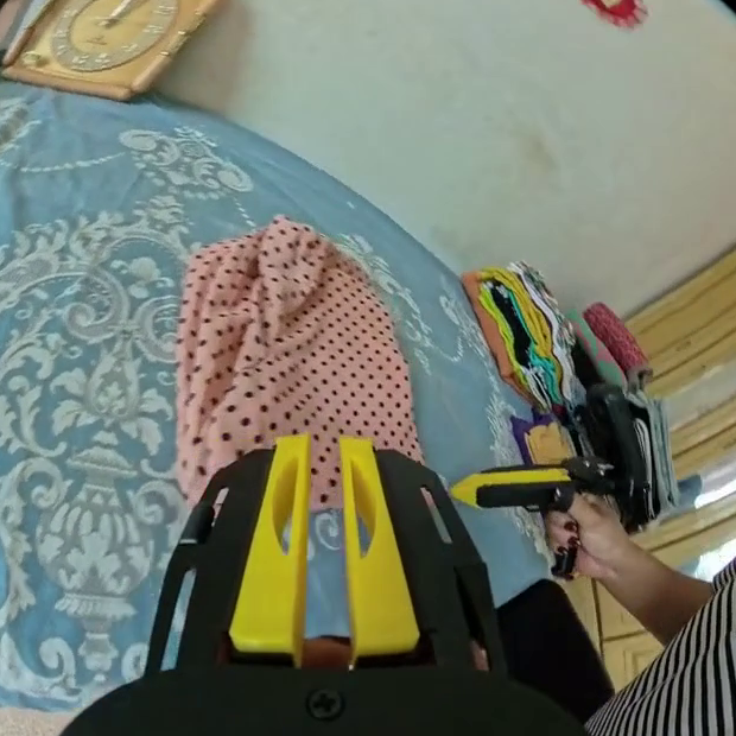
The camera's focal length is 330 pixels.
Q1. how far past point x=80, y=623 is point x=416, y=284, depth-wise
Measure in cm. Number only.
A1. 83.1

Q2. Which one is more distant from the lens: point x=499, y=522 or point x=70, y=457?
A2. point x=499, y=522

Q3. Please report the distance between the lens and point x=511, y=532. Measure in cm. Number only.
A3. 56.9

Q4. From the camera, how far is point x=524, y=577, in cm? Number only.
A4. 52.8

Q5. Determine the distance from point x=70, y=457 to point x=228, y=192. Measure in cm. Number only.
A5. 54.3

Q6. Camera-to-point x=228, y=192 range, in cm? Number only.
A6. 55.4

